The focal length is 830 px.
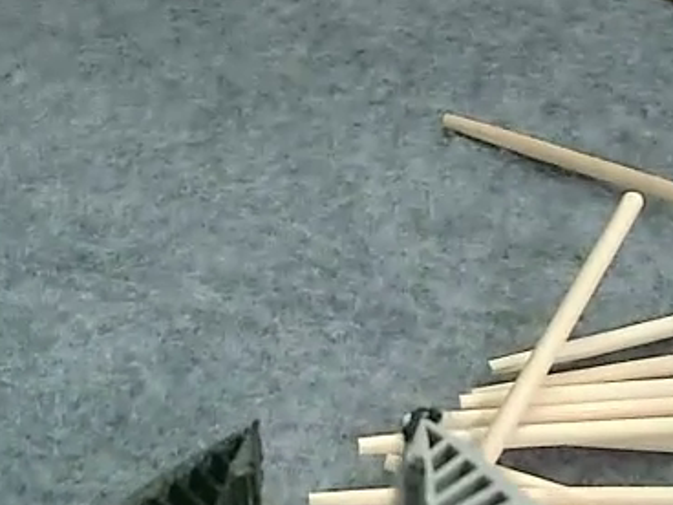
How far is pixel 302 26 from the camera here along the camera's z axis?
29.1cm

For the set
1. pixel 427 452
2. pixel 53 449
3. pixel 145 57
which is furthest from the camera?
pixel 145 57

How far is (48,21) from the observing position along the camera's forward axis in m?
0.291

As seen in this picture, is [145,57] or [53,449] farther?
[145,57]

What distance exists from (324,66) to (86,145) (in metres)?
0.082

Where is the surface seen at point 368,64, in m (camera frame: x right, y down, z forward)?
(0.010, -0.062, 0.283)

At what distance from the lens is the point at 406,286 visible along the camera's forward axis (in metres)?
0.239

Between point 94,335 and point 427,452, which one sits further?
point 94,335

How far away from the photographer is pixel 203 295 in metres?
0.235

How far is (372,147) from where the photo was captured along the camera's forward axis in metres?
0.264

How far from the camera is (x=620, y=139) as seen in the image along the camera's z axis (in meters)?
0.269

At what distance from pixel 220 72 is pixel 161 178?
0.047m

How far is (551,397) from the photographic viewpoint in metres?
0.206

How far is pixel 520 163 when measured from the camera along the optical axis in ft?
0.866

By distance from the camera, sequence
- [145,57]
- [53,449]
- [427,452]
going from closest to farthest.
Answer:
[427,452], [53,449], [145,57]

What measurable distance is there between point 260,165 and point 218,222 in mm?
24

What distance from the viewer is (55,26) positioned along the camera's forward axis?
28.9 centimetres

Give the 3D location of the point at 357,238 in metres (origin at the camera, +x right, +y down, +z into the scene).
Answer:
(0.006, -0.004, 0.247)

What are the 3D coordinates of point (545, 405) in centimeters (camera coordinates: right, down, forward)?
(5.1, 3.7, 20.6)

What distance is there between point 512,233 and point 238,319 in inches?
3.32

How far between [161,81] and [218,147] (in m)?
0.034

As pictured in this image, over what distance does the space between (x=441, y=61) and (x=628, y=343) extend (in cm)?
11.6
